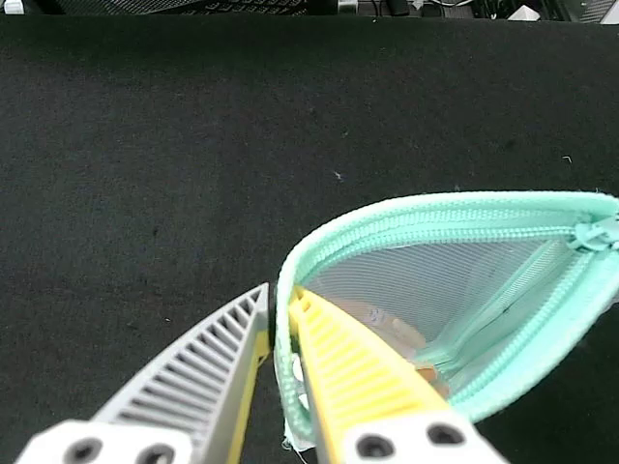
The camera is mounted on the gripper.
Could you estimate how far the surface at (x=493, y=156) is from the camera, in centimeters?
About 31.9 centimeters from the camera.
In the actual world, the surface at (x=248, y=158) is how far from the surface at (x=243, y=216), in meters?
Roughly 0.044 meters in a straight line.
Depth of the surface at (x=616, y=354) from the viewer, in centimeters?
It's roughly 28.0 centimeters from the lens.
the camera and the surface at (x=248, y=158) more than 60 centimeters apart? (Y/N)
N
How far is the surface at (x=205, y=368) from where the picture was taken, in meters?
The camera is 0.092 meters from the surface at (x=205, y=368).
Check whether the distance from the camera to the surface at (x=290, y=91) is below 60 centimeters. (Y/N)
Y
